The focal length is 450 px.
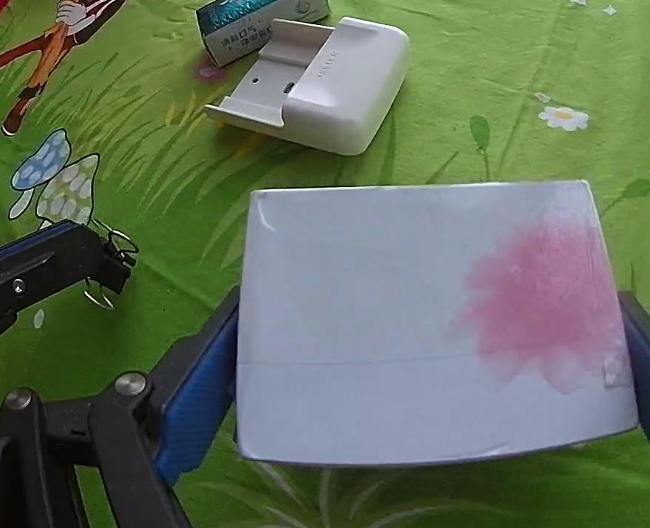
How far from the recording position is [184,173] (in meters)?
0.203

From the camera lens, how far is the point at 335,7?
0.741 ft

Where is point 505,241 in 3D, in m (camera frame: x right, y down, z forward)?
(0.040, -0.004, 0.096)

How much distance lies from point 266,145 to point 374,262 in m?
0.115

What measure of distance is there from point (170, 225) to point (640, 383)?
0.181 m

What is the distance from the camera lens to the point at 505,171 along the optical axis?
16.0 centimetres

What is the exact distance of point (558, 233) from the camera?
9.5 centimetres

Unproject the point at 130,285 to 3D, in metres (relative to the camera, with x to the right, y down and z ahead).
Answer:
(-0.086, 0.013, 0.187)

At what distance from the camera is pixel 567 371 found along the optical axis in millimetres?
85

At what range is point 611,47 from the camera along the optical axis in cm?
16.9

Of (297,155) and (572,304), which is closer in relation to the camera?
(572,304)

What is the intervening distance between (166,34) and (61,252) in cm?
18.8

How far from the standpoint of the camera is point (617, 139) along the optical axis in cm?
15.1

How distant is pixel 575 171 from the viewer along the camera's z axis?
15.1 centimetres

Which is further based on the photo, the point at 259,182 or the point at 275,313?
the point at 259,182

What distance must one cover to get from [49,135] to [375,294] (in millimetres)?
265

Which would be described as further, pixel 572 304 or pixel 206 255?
pixel 206 255
